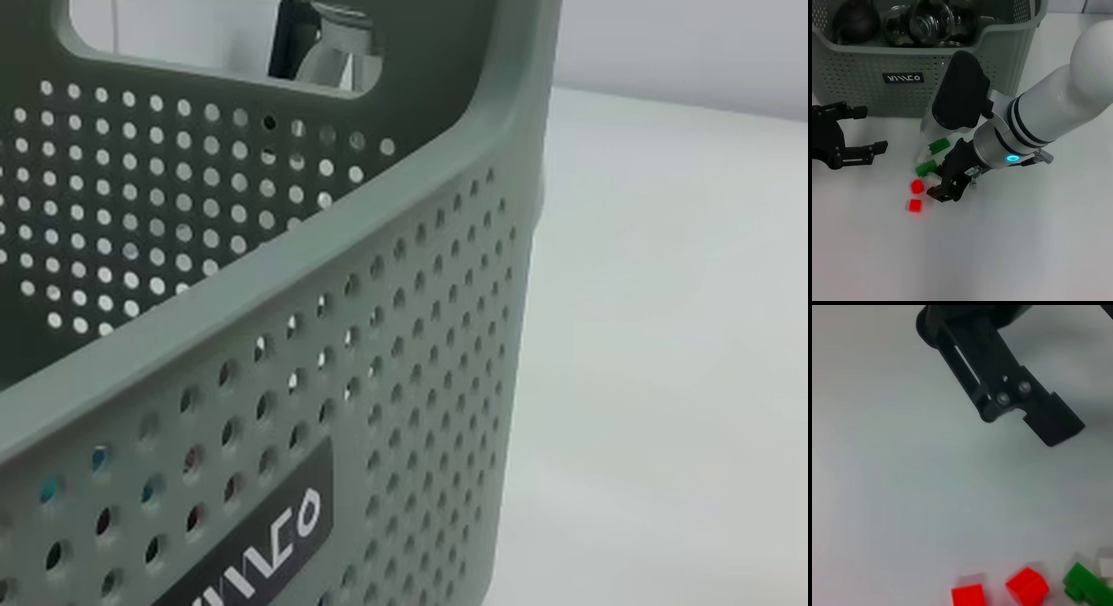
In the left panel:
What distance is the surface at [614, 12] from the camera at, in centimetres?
92.5 centimetres
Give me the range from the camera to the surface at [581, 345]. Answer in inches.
22.5 inches
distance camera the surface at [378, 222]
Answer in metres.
0.235 metres
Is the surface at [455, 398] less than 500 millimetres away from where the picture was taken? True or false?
true
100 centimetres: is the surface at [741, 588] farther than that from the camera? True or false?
false
